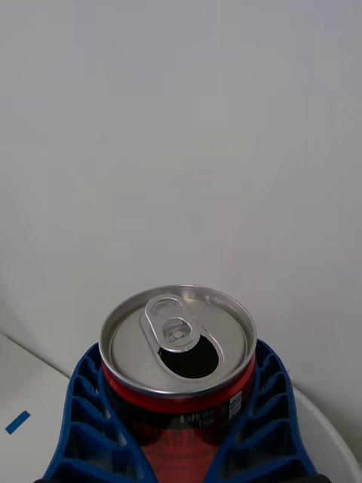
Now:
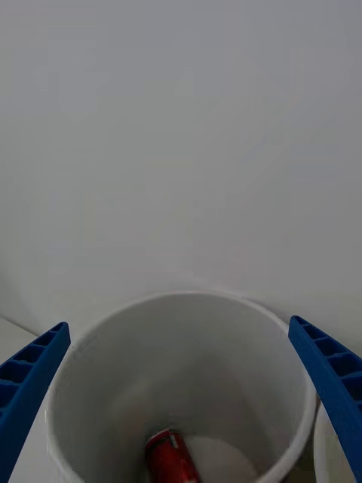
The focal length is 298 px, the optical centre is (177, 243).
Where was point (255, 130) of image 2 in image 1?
[312, 193]
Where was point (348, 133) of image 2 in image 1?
out of view
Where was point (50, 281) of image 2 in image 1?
[53, 314]
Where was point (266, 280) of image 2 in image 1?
[311, 366]
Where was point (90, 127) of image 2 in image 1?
[90, 162]
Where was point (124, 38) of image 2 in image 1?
[129, 57]
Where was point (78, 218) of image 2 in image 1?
[79, 259]
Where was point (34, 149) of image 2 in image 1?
[26, 178]
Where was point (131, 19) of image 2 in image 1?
[139, 32]
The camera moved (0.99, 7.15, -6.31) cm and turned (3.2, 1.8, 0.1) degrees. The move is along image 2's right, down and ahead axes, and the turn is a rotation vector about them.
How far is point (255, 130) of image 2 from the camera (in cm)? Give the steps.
Match in image 1: (312, 193)
Lens distortion: small
Without the rotation = (312, 193) rotated by (-3.2, -1.8, -0.1) degrees = (300, 210)
Parallax in y = 210 - 130 = 80 px
Pixels from centre = 210 - 243 = -33 px
Depth = (focal length * move down - pixels from centre * move ahead) / parallax = (298 * 7.15 - (-33) * (-6.31)) / 80 = (2130.7 - 208.23) / 80 = 1922.47 / 80 = 24.0 cm
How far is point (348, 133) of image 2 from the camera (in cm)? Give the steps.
Match in image 1: out of view, so can't triangulate
Estimated depth ~ 20.4 cm
